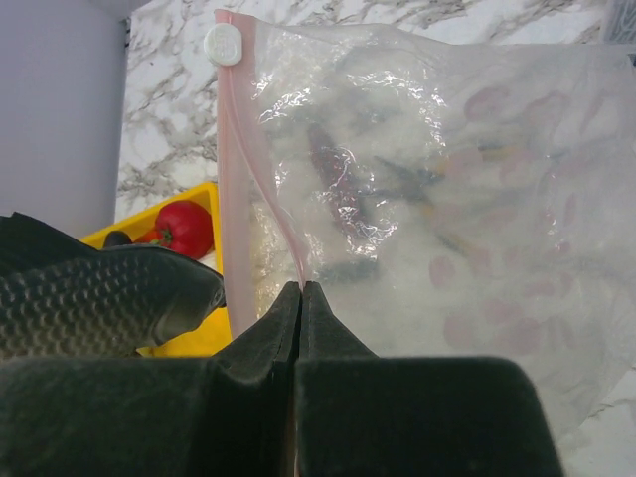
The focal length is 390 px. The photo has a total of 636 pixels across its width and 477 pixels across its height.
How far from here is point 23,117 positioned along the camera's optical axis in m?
0.645

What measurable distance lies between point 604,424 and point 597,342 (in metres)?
0.068

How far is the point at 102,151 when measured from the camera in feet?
2.483

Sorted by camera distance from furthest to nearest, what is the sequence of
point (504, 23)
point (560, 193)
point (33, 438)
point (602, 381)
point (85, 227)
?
point (85, 227), point (504, 23), point (560, 193), point (602, 381), point (33, 438)

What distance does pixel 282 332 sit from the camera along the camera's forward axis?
95 mm

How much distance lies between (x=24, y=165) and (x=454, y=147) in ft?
2.220

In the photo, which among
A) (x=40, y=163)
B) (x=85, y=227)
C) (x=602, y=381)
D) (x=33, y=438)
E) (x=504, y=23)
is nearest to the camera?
(x=33, y=438)

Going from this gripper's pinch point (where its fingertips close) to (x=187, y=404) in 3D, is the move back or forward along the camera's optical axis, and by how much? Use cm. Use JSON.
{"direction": "back", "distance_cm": 11.7}

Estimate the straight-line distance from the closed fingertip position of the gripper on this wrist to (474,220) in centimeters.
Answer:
29.6

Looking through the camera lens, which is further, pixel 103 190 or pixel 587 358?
pixel 103 190

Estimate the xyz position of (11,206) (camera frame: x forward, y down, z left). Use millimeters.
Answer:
(623, -56, 500)

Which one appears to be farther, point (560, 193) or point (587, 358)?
point (560, 193)

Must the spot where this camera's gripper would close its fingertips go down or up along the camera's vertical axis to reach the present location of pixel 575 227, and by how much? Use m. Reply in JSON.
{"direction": "up", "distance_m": 0.032}

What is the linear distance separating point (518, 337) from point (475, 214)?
125mm

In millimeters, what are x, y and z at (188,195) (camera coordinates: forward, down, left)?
(523, -61, 178)

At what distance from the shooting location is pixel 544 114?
14.61 inches

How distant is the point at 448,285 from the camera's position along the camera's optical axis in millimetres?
400

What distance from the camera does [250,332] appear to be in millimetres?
95

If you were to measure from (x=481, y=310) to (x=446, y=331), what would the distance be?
41 mm

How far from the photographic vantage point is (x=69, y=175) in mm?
701

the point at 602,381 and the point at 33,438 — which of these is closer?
the point at 33,438

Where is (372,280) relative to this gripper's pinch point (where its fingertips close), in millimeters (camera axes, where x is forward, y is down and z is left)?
(295, 26, -64)

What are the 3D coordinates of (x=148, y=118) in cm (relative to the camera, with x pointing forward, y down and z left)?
(69.2, -21.8, 30.7)

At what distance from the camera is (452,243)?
15.84 inches

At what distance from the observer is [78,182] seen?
0.714 m

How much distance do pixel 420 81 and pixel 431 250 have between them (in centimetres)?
18.6

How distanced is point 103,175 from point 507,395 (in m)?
0.858
